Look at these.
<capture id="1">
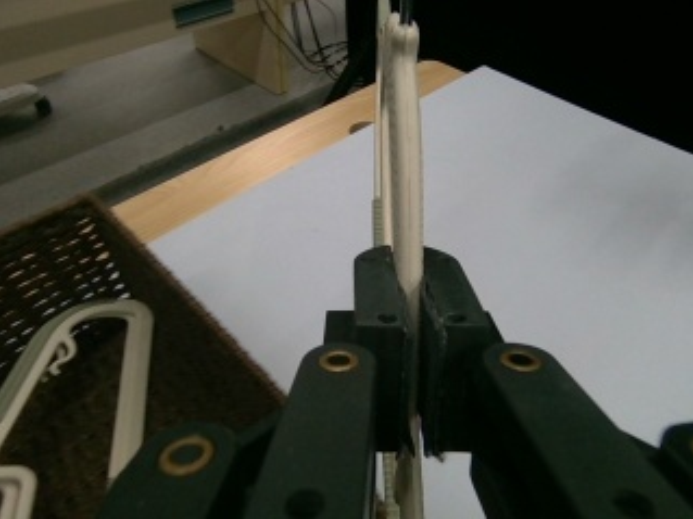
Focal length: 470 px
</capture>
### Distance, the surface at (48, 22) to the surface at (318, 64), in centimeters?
It comes to 101.8 cm.

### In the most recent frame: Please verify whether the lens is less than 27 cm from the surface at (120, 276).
no

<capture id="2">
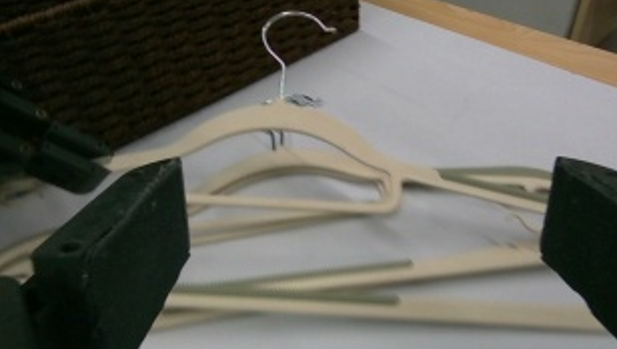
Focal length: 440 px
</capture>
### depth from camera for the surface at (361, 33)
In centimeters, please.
Maybe 48.2 cm.

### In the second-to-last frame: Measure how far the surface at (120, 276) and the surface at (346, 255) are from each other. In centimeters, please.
Straight line: 19.4 cm.

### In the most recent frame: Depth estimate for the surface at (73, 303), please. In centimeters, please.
About 6.5 cm from the camera.

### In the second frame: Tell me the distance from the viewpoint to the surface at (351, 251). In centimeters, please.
It's about 27.5 cm away.

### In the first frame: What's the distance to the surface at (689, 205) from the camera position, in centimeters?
About 51.5 cm.

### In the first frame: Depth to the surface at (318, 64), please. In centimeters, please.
Somewhere near 195.8 cm.

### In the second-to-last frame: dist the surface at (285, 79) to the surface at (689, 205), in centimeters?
Roughly 159.0 cm.

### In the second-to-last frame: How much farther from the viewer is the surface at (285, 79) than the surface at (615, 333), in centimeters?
Something like 143.6 cm.

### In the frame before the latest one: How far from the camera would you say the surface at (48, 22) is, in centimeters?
It's 119.0 cm away.

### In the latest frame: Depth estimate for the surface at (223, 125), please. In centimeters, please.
Maybe 31.9 cm.

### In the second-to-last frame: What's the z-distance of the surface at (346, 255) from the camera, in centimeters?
It's roughly 44.9 cm from the lens.

